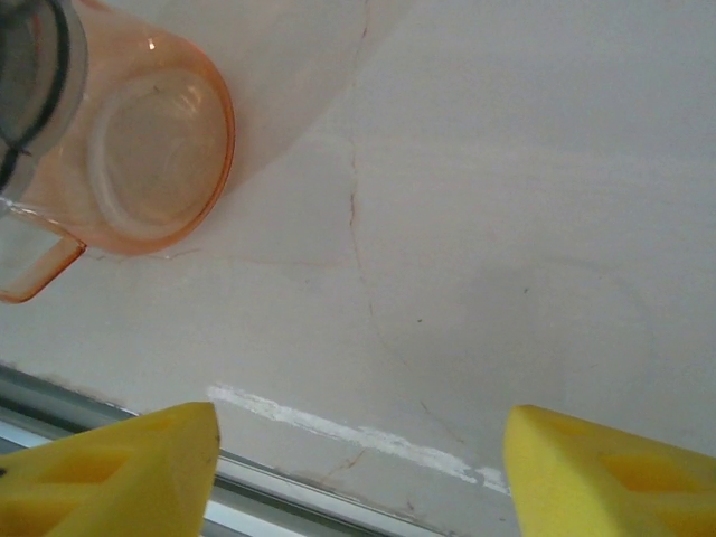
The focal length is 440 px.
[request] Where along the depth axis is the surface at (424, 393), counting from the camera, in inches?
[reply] 6.8 in
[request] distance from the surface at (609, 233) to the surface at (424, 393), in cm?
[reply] 9.1 cm
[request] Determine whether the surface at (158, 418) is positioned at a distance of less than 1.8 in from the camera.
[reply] no
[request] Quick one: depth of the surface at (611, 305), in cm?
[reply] 15.6 cm
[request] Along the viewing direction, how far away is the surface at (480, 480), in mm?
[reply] 165 mm
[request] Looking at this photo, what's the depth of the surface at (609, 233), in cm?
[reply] 15.7 cm
